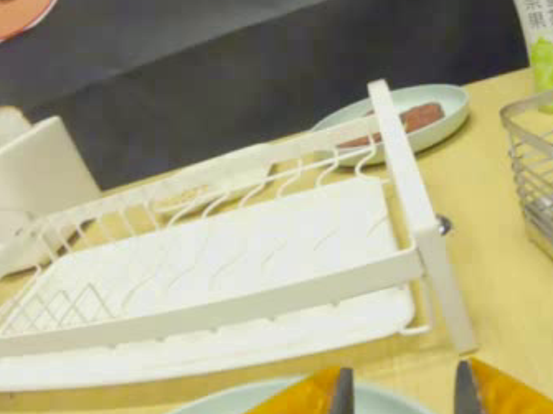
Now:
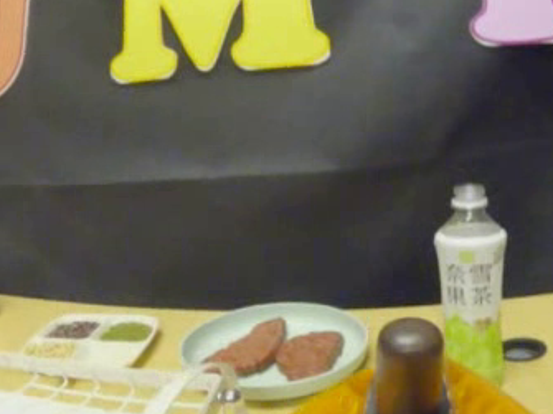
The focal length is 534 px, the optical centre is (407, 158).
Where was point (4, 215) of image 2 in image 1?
[80, 115]
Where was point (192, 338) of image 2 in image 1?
[315, 136]
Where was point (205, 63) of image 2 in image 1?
out of view
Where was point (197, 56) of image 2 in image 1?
out of view
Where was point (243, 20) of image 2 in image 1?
out of view
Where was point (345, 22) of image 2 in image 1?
out of view
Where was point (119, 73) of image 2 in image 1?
out of view
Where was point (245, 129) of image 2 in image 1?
out of view
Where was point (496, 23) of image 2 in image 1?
out of view
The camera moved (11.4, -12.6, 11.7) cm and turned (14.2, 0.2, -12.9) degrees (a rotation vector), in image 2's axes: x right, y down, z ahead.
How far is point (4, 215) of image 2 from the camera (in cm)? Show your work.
Match in image 1: (80, 115)
Lens distortion: too large to triangulate
Estimated depth: about 70.7 cm
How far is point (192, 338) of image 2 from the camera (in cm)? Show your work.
Match in image 1: (315, 136)
Lens distortion: too large to triangulate
Estimated depth: about 52.3 cm
